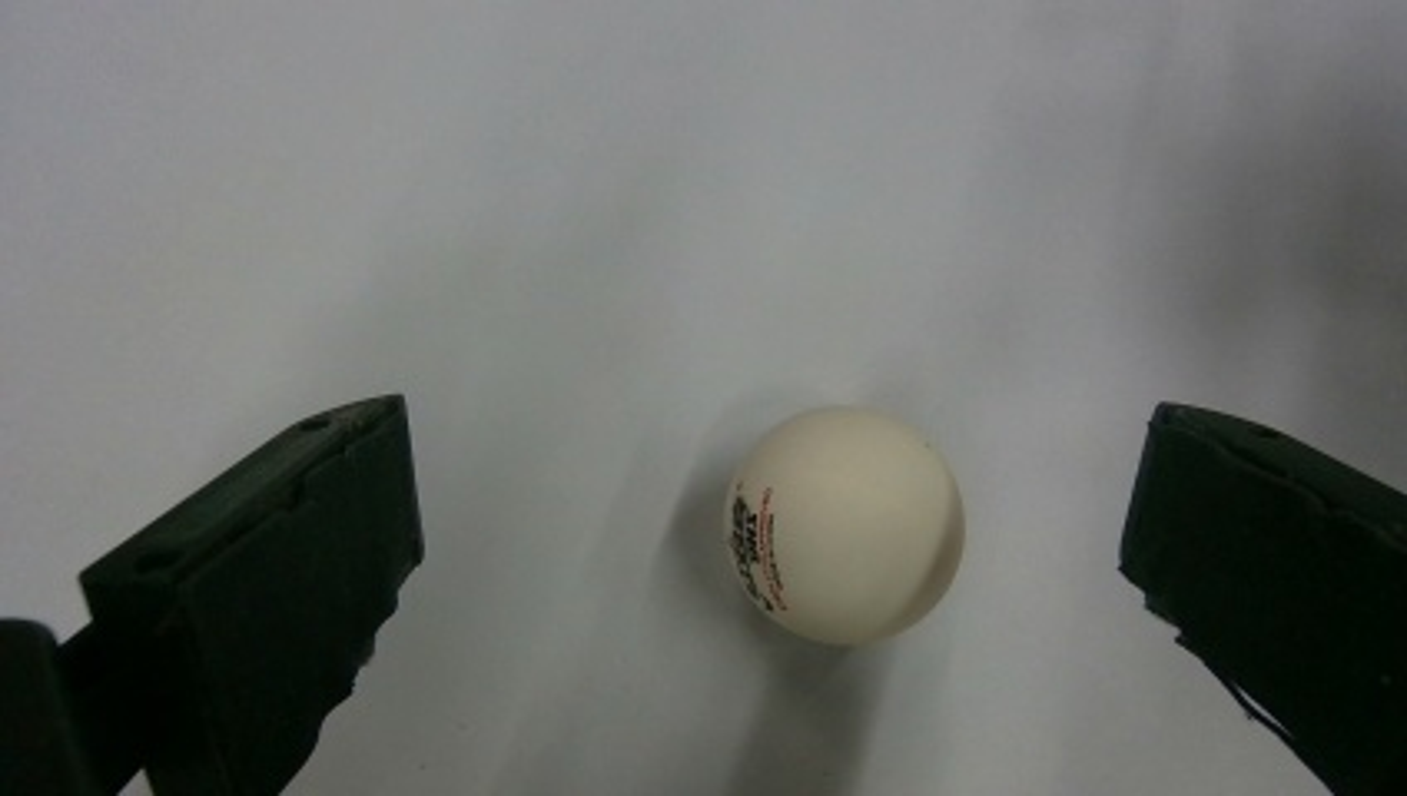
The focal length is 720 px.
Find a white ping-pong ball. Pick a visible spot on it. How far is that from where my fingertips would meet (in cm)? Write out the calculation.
Where the fingertips would meet: pixel (765, 446), depth ≈ 11.4 cm
White ping-pong ball: pixel (847, 519), depth ≈ 10.6 cm
Forward = object depth - fingertip depth = 10.6 - 11.4 = -0.8 cm
Right of the fingertips ≈ 1.2 cm
Down from the fingertips ≈ 1.0 cm
Total distance = √(forward² + right² + down²) = √((-0.8)² + 1.2² + 1.0²) = 1.8 cm
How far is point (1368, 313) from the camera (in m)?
0.171
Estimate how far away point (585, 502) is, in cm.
14.2
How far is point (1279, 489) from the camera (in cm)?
6.0
